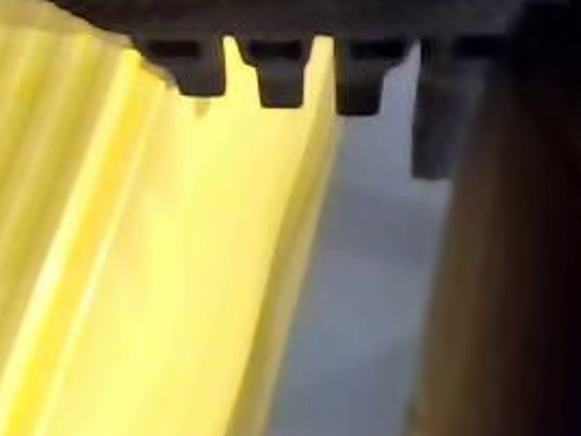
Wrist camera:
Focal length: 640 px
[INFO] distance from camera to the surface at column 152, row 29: 78 mm
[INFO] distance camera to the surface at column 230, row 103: 218 mm
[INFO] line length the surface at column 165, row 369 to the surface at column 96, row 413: 54 mm
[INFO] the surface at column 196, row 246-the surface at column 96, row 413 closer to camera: the surface at column 96, row 413
